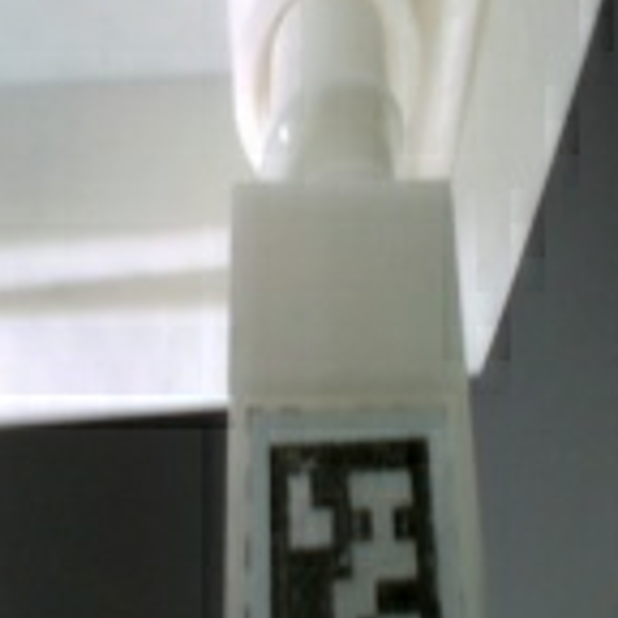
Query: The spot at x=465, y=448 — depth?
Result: Its depth is about 0.081 m.
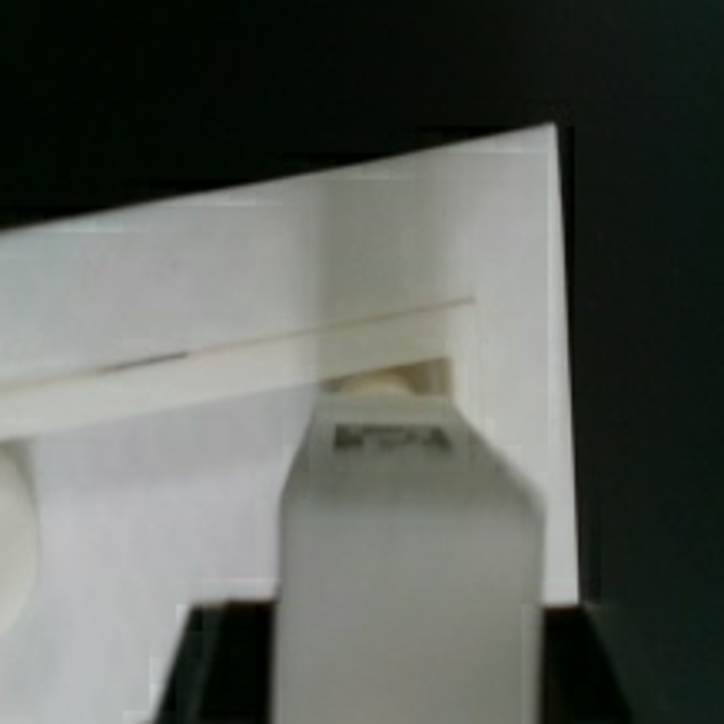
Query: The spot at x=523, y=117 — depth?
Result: Its depth is about 0.149 m.
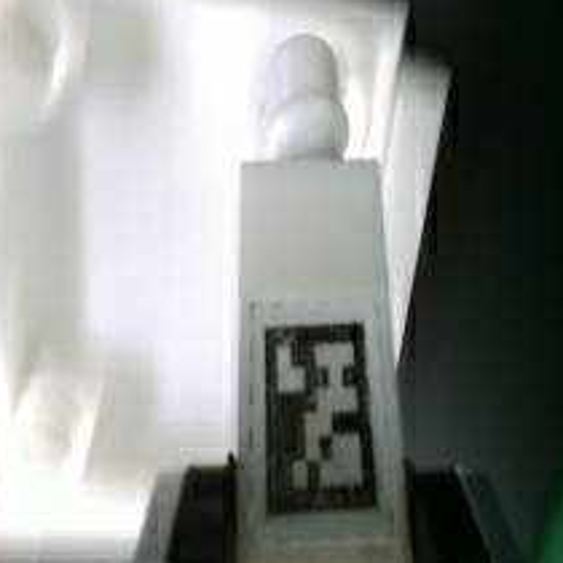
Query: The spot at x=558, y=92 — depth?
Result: Its depth is about 0.214 m.
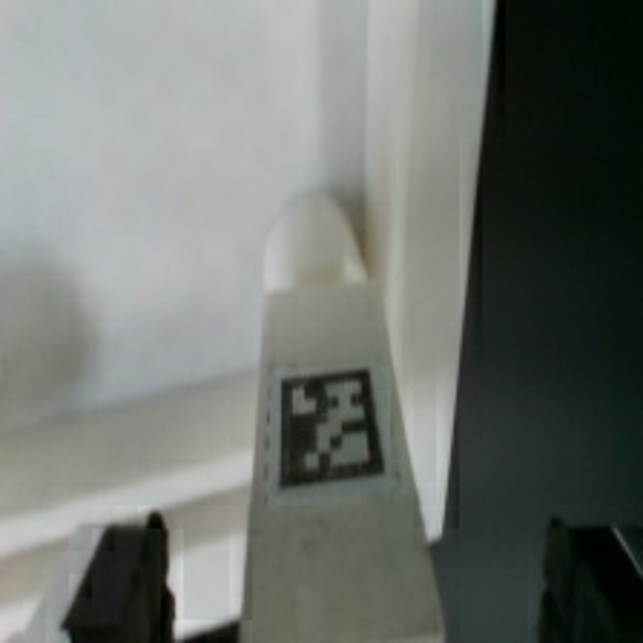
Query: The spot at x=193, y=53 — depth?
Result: Its depth is about 0.136 m.
